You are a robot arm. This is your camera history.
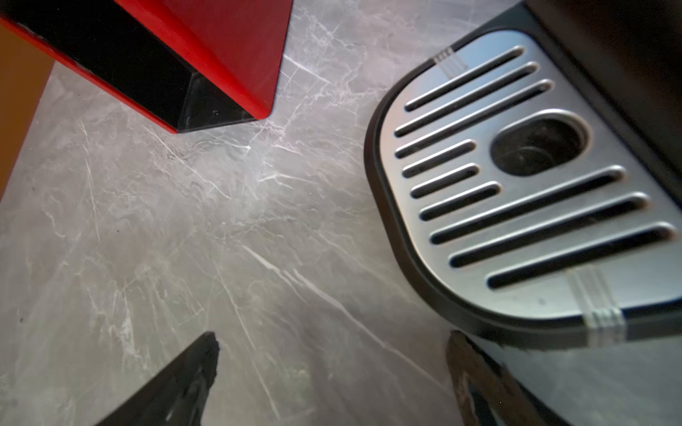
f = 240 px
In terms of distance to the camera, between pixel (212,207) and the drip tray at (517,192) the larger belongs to pixel (212,207).
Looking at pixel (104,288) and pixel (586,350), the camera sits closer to pixel (586,350).
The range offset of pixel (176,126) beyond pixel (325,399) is 99 millimetres.
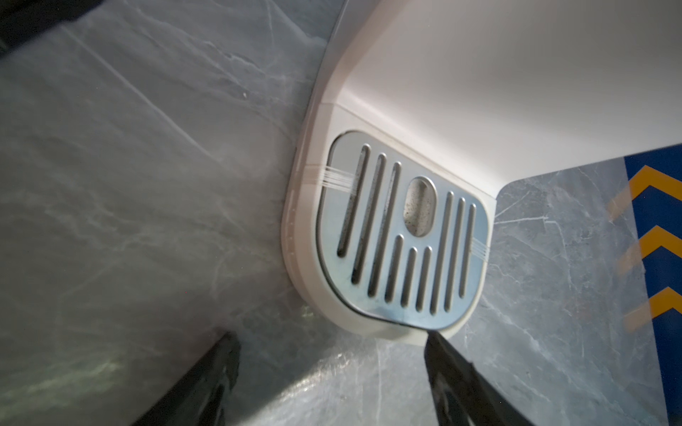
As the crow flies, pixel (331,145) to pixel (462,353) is 150 millimetres.
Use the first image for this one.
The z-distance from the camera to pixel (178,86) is 210 millimetres.
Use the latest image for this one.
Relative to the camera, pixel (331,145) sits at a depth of 103 millimetres.
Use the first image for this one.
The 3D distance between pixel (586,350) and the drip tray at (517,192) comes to 58 millimetres.
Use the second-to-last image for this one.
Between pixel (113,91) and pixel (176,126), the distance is 44 millimetres.
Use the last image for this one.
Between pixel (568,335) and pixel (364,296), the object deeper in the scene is pixel (568,335).
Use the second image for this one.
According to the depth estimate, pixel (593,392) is 222 millimetres from the camera.
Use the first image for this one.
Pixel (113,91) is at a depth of 173 millimetres.
